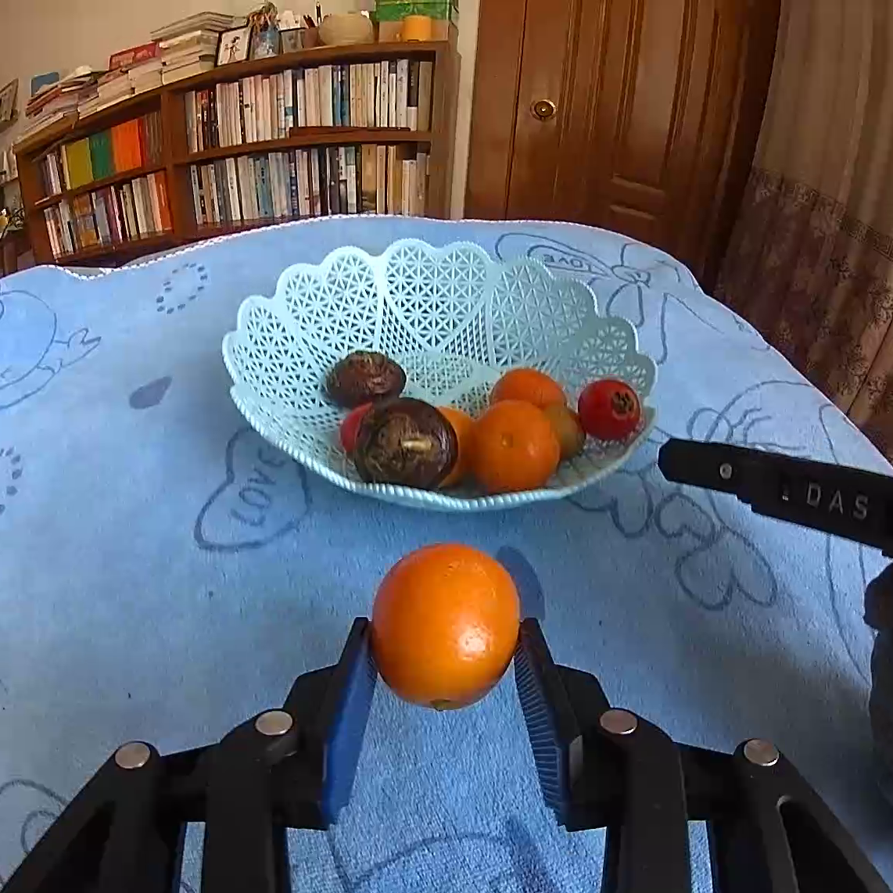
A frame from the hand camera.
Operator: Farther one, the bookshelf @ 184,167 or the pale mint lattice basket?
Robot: the bookshelf
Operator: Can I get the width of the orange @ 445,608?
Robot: 3.4 centimeters
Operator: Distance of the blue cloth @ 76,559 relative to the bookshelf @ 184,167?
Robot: 151.1 centimeters
